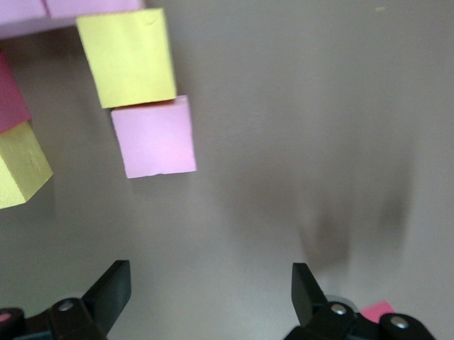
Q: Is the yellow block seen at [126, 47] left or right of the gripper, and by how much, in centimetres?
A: 6.4 centimetres to the left
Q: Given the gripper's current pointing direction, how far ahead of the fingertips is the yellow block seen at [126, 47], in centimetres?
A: 4.7 centimetres
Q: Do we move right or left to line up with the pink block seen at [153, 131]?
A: left
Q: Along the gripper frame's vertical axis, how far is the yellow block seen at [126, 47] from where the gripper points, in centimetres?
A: 15.0 centimetres up
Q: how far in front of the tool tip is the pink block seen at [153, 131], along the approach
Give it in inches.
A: 2.9 inches
